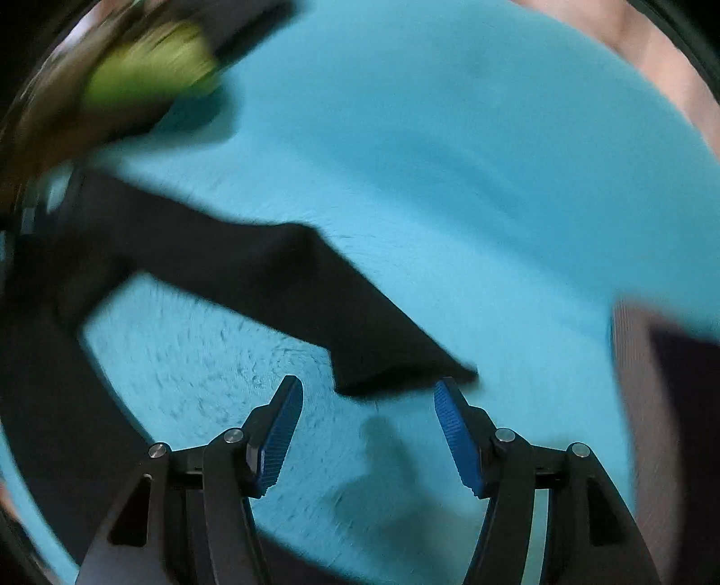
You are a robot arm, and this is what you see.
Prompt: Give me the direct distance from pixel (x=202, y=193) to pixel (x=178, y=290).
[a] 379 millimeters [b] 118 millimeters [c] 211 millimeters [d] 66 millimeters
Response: c

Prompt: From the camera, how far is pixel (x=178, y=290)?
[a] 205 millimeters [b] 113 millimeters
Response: a

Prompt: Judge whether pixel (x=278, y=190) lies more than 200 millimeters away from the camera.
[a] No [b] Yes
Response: b

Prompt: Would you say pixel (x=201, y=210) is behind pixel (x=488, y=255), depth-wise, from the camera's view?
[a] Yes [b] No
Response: b

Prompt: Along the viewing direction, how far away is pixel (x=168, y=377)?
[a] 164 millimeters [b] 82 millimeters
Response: a

